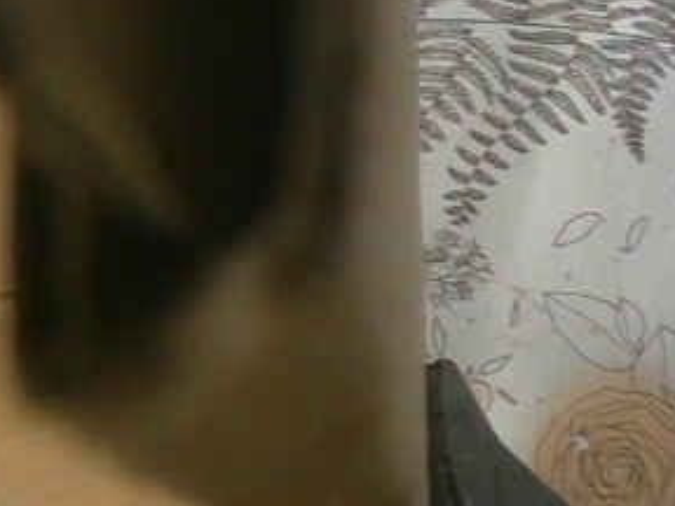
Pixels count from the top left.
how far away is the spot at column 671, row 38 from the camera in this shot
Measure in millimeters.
Close to 231 mm.
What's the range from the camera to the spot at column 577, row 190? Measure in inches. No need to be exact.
It's 9 in away.
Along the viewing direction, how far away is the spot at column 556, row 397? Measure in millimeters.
Roughly 234 mm.
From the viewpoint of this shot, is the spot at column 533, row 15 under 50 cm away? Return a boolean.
true
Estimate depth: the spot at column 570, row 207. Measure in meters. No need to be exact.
Close to 0.24 m.
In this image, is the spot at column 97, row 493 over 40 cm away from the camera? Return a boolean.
false
